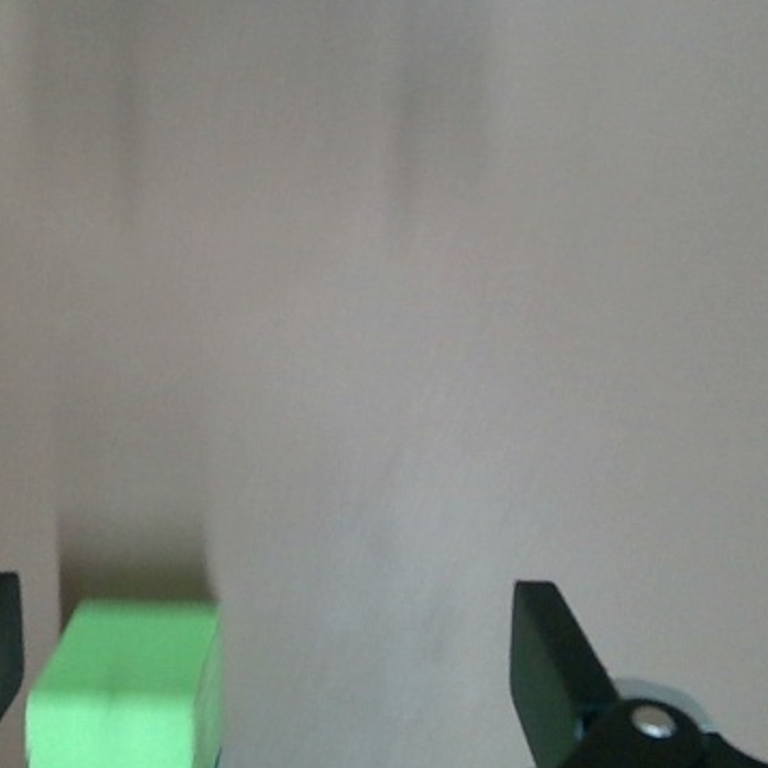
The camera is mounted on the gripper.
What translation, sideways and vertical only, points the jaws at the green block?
left 5.5 cm; down 7.9 cm

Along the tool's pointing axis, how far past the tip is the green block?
about 10.4 cm

